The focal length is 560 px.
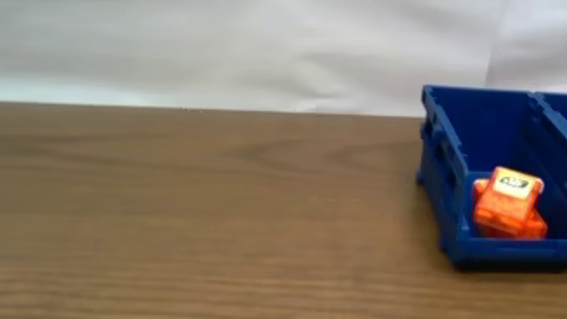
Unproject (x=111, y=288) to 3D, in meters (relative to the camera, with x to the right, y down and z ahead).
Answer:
(-0.108, 0.083, 0.372)

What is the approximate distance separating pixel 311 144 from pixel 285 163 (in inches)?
1.86

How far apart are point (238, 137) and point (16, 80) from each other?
252 mm

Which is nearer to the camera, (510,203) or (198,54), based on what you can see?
(510,203)

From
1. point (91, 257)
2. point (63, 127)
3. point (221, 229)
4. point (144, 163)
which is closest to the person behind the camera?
point (91, 257)

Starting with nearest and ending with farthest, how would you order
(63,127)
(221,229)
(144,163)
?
(221,229), (144,163), (63,127)

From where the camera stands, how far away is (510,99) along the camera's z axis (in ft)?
1.566

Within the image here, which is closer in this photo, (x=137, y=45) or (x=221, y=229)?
(x=221, y=229)

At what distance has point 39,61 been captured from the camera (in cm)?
62.8

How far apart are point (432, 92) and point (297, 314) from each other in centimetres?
23.4

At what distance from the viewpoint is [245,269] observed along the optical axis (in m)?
0.389

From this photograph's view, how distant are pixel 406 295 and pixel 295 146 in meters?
0.230

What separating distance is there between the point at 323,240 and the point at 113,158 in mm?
220

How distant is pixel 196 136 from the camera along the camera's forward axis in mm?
573

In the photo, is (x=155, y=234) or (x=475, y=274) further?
(x=155, y=234)

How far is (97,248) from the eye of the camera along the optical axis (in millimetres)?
411

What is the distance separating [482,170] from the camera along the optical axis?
507 millimetres

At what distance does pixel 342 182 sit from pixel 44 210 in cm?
23.8

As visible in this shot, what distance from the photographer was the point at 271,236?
1.389ft

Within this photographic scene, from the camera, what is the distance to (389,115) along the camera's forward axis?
0.626 meters

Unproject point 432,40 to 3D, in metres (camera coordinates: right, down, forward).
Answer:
(0.157, -0.124, 0.583)

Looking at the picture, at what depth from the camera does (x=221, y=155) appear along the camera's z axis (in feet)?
1.769

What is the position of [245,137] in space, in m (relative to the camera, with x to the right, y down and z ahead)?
(-0.036, -0.021, 0.575)
